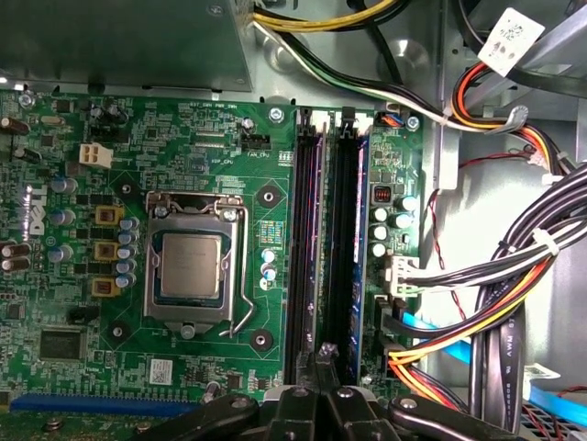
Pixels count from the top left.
I'd like the distance from the camera to the surface at 397,357. Spell it out. Answer: One hundred sixty-two millimetres
Do you have the memory sockets in sight? Answer: Yes
nearer the camera? the surface at 500,381 or the surface at 359,157 Answer: The surface at 500,381
